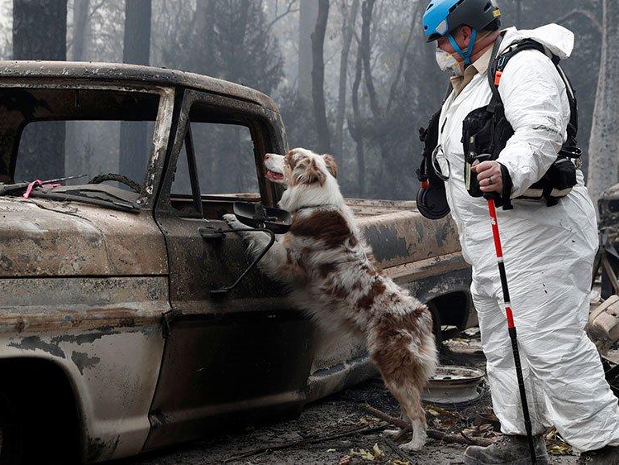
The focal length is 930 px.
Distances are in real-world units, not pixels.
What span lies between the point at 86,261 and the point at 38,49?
798 centimetres

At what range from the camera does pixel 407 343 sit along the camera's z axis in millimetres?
4527

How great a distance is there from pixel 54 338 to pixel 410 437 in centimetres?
220

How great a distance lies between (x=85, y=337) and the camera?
3411 millimetres

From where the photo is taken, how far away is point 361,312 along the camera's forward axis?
4526 millimetres

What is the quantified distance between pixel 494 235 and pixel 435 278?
204 centimetres

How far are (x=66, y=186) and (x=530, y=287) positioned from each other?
206 cm

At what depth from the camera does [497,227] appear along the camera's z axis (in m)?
3.80

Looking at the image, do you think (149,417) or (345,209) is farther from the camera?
(345,209)

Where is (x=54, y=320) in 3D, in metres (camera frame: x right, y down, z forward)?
(-0.89, 0.31, 3.28)

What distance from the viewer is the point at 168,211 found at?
4.02 m

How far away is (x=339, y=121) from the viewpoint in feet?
106

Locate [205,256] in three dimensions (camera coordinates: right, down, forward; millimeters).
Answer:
(-451, 106, 4043)

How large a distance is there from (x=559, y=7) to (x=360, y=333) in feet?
90.3

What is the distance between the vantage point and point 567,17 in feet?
91.5

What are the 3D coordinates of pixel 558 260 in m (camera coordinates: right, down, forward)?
(1.04, 0.12, 3.85)

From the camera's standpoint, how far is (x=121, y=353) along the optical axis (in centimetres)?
356

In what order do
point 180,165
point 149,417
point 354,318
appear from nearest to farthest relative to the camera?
1. point 149,417
2. point 354,318
3. point 180,165

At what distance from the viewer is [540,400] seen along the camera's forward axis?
13.5 ft

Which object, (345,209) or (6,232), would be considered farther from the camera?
(345,209)

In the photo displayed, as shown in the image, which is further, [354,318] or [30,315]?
[354,318]

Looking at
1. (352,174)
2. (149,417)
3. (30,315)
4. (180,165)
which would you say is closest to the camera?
(30,315)

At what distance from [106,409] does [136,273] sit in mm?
532
